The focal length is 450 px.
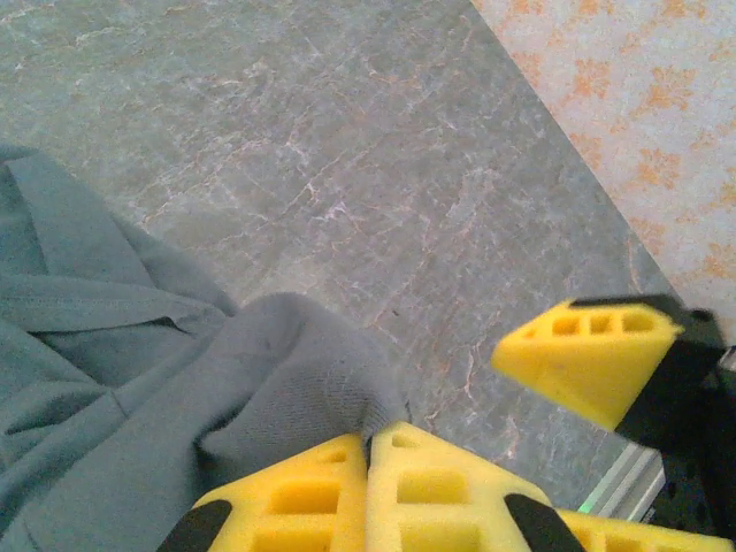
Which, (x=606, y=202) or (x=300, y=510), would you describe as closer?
(x=300, y=510)

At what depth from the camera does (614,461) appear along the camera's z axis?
0.421 meters

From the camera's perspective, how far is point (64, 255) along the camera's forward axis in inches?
11.20

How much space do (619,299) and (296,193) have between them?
274mm

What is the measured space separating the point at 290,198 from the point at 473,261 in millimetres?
184

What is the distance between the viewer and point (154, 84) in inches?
14.66

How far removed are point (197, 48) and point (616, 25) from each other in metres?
0.476

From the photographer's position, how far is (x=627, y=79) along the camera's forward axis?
545mm

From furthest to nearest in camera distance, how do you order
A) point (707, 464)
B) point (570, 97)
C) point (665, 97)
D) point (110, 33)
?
point (570, 97) → point (665, 97) → point (110, 33) → point (707, 464)

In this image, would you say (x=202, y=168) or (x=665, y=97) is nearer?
(x=202, y=168)

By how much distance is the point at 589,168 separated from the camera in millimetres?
565

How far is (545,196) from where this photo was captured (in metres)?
0.514

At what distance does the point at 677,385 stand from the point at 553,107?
1.838ft

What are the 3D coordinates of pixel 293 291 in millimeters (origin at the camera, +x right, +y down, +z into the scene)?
(-54, 11, 356)

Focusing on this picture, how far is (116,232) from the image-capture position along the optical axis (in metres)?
0.306

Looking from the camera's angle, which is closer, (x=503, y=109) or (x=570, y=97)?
(x=503, y=109)

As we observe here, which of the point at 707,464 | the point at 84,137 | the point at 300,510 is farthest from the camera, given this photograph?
the point at 84,137

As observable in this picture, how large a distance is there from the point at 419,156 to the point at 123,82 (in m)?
0.271

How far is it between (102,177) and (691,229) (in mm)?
643

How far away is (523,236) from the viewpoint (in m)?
0.478

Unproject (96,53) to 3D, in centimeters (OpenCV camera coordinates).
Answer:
(-21.5, -18.0, 36.1)

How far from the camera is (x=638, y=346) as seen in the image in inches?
6.28

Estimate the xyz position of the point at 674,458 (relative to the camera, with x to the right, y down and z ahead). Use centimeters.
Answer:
(12.2, 7.1, 17.5)
